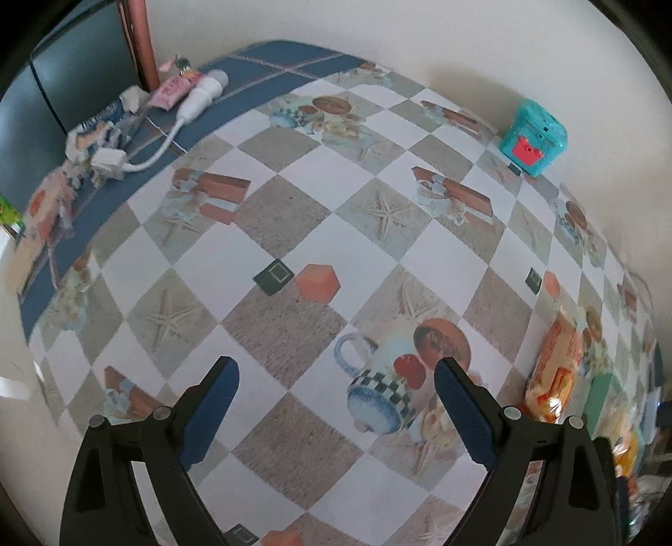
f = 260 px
### is pixel 395,384 further away than 12 centimeters from cam
Write 1 for yes and 0 for no.
1

### How far does pixel 378,237 lie from the point of view of this shot? Report lengths in cm.
About 19.8 centimeters.

### How far is pixel 263,337 from where the picture was taken? Report lengths in cm.
About 16.5 centimeters.

### What depth does the camera see pixel 133,324 at? Report lengths in cm.
About 15.6 centimeters.

### Is the gap between the camera and pixel 544,271 smaller than 10 centimeters? Write 1 for yes and 0 for no.
0

### Is pixel 308,499 at less than 30 centimeters from the camera? Write 1 for yes and 0 for no.
1

### Where along the depth axis is pixel 359,101, counting from the camera? Report lengths in cm.
About 26.9 centimeters.

